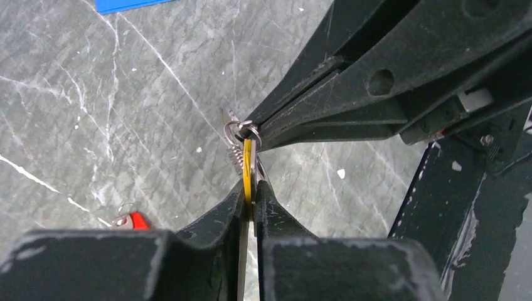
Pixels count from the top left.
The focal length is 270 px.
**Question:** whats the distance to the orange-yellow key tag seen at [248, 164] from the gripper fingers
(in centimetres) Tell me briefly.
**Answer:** Something like 3.7 cm.

